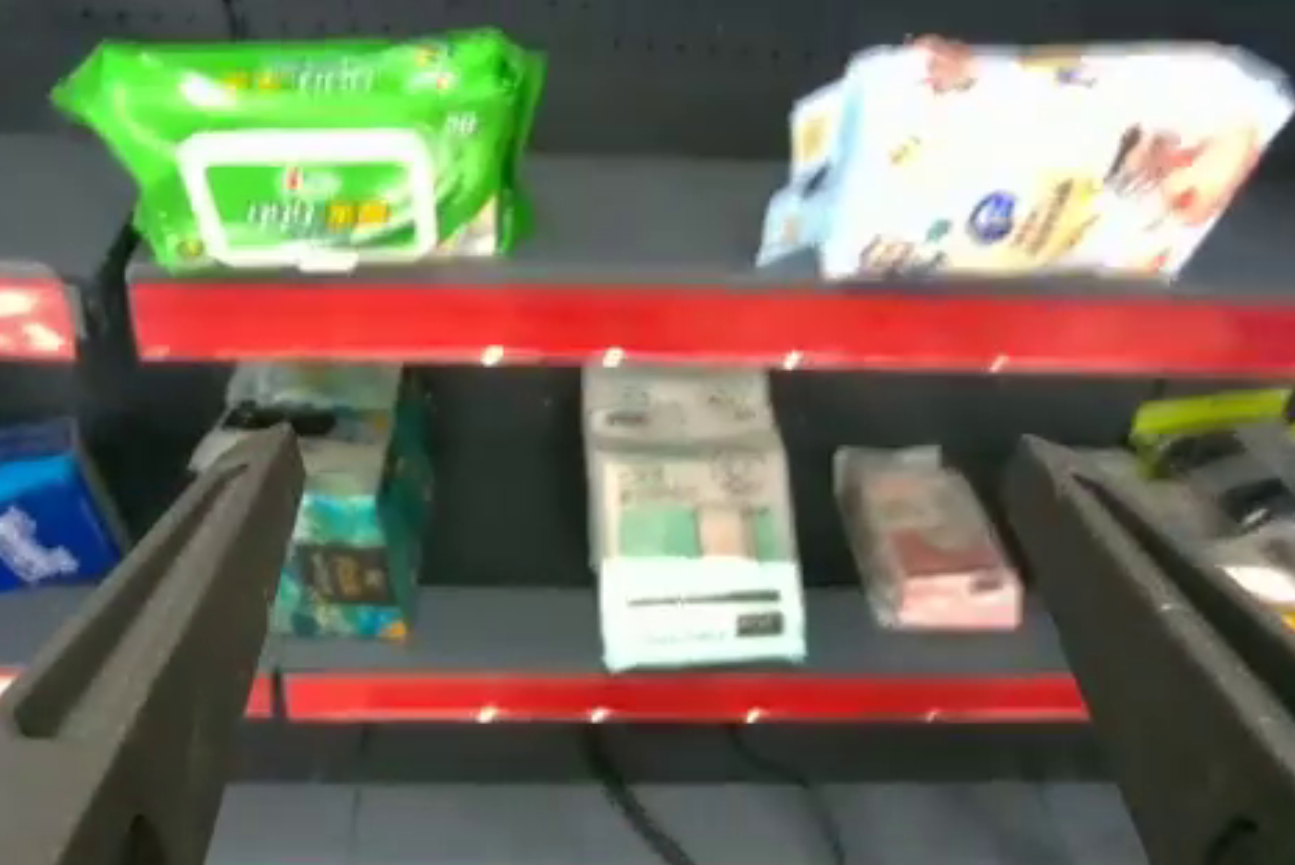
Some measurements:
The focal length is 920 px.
The green pack near column 318, row 157 is approximately 10.6cm in width.
In this image, the depth of the green pack near column 318, row 157 is roughly 42.5cm.
The longest measurement of the green pack near column 318, row 157 is around 18.5cm.
